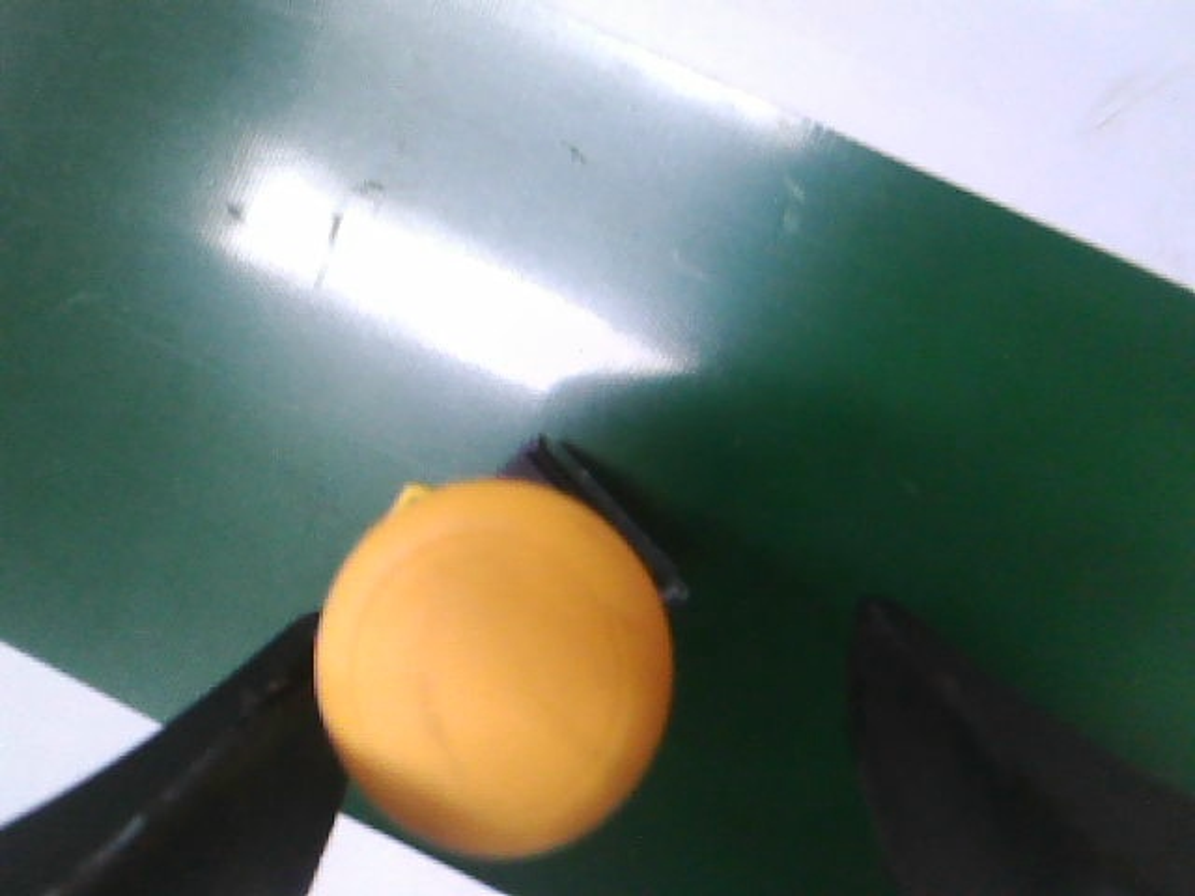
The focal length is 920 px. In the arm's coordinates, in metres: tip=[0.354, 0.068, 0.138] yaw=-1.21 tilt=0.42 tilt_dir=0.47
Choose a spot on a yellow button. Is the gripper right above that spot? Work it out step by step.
Yellow button: pixel (495, 644)
Where the gripper would land: (615, 678)
Error right in the image ≈ -0.009 m
Error up in the image ≈ 0.011 m
Image right, in the arm's axes = (cos(yaw), sin(yaw)) = (cos(-1.21), sin(-1.21)) = (0.353, -0.936)
Image up, in the arm's axes = (-sin(yaw), cos(yaw)) = (0.936, 0.353)
Move = error right × image right + error up × image up = -0.009 × (0.353, -0.936) + 0.011 × (0.936, 0.353) = (0.007, 0.012) m
Target = tip + move = (0.354, 0.068) + (0.007, 0.012) = (0.361, 0.080) m
Length of the move = √(0.007² + 0.012²) = 0.014 m
Lined up (within 0.02 m)? 0.014 < 0.02, so yes
